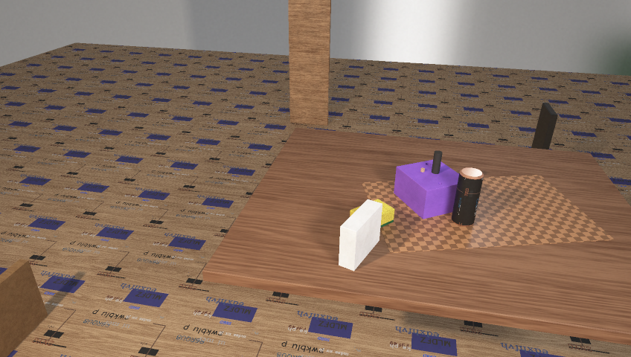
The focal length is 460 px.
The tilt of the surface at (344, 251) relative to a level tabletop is 90°.
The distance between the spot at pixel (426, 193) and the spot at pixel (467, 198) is 9.2 centimeters.
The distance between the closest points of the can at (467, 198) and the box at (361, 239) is 19.9 centimeters.
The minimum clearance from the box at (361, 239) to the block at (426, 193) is 14.7 centimeters.
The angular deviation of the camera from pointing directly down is 62°.
